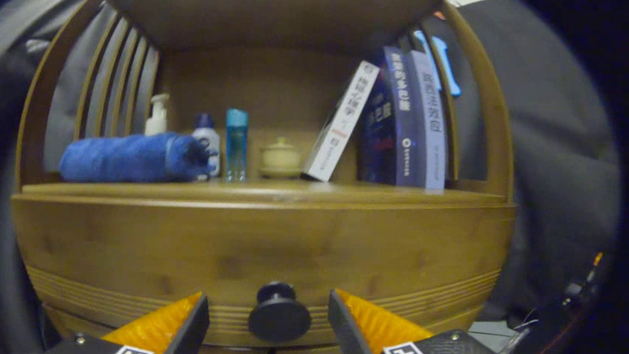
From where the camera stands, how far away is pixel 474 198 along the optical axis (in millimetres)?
199

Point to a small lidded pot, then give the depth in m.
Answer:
(280, 158), 0.403 m

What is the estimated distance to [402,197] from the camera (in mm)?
175

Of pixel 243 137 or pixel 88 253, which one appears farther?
pixel 243 137

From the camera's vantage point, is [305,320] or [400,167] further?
[400,167]

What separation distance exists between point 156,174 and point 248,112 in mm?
332

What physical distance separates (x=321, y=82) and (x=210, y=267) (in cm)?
51.6

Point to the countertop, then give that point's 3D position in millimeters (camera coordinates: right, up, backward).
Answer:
(265, 192), at (-31, -12, -153)

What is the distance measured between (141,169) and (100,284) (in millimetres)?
129

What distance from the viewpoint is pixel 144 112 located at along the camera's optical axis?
0.377 m

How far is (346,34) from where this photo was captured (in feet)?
1.460

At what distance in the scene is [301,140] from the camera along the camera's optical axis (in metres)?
0.517

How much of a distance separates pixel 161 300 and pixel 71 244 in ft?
0.300

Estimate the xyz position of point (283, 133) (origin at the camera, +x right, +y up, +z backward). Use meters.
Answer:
(-0.062, 0.107, -0.508)

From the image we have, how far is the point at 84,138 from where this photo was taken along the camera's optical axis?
0.697 feet

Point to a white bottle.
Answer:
(207, 139)

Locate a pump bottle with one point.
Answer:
(156, 115)

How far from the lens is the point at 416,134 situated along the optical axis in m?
0.335

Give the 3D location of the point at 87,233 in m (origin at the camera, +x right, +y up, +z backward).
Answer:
(-0.161, -0.041, -0.113)

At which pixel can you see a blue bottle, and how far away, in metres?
(237, 145), 0.409 metres

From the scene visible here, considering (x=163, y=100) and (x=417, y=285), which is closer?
(x=417, y=285)

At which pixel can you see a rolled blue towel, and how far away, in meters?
(131, 158), 0.184 meters

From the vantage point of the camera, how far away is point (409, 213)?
0.550 ft
